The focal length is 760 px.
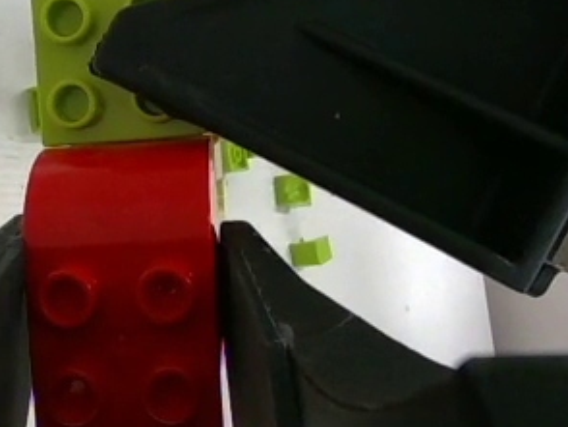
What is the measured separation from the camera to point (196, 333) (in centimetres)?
12.8

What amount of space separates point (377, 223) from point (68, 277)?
0.417m

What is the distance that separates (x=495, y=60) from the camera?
13.6 cm

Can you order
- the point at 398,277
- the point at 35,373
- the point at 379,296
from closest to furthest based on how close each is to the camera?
1. the point at 35,373
2. the point at 379,296
3. the point at 398,277

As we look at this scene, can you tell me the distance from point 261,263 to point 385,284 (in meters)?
0.413

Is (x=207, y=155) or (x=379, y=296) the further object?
(x=379, y=296)

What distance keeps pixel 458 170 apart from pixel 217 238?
0.144 feet

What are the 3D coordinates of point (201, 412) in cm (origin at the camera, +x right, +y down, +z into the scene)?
(-1.4, 3.3, 12.9)

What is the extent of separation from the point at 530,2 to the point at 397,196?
0.135 ft

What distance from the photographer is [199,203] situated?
130 mm

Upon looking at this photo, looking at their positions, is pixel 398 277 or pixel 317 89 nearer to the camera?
pixel 317 89

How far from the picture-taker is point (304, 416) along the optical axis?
0.211ft

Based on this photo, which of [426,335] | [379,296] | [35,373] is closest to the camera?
[35,373]

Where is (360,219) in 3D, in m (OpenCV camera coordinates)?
(0.048, 0.003, 0.501)

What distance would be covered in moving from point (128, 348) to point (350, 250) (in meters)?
0.360

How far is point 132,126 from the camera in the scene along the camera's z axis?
13.8 cm

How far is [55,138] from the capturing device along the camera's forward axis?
13.7cm

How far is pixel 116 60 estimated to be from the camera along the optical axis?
12.7 centimetres

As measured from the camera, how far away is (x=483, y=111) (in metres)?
0.129

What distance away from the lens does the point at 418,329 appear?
57.1 cm

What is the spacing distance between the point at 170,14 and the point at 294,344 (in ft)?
0.218

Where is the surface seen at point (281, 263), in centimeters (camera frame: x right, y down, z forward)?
(-0.1, 0.8, 11.9)
